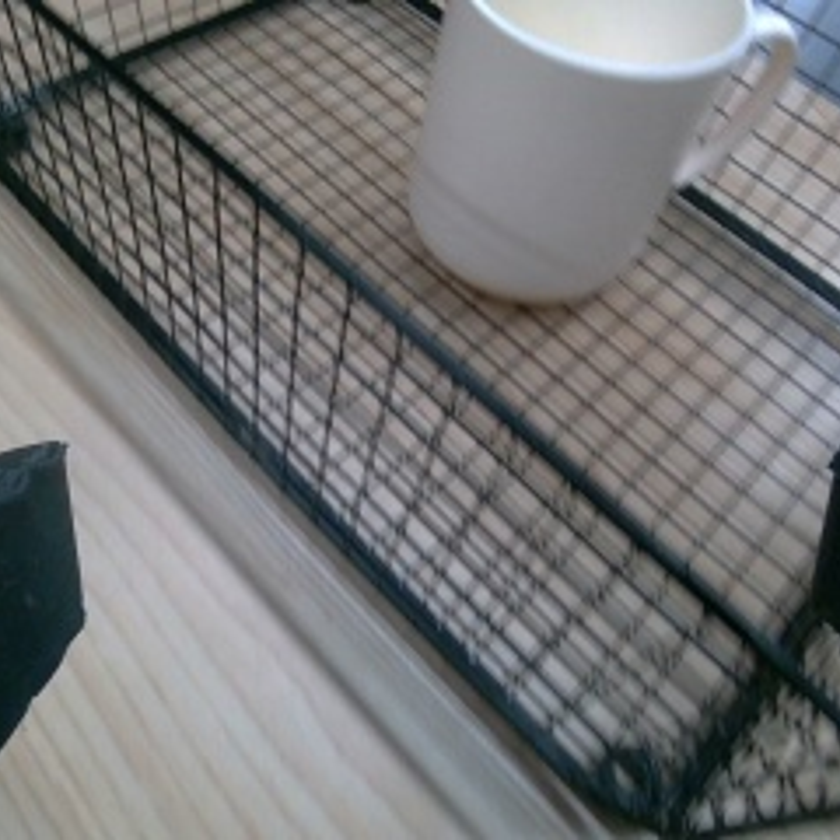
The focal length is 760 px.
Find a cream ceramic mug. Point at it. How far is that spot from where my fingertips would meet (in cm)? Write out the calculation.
Where the fingertips would meet: at (440, 463), depth ~ 11.2 cm
Cream ceramic mug: at (575, 85), depth ~ 19.4 cm
Forward = object depth - fingertip depth = 19.4 - 11.2 = 8.2 cm
Right of the fingertips ~ 4.1 cm
Down from the fingertips ~ -9.2 cm
Distance = sqrt(forward**2 + right**2 + down**2) = sqrt(8.2**2 + 4.1**2 + (-9.2)**2) = 13.0 cm
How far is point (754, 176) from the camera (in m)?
0.311
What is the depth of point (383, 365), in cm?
24.8
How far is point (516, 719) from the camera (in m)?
0.190
